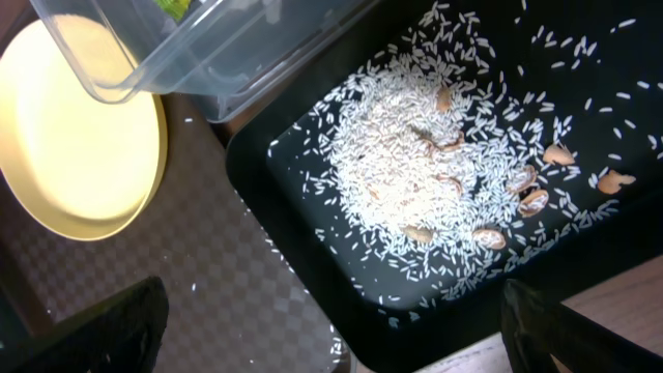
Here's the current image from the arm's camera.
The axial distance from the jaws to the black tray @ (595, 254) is eight centimetres.
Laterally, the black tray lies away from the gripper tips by fifteen centimetres to the right.
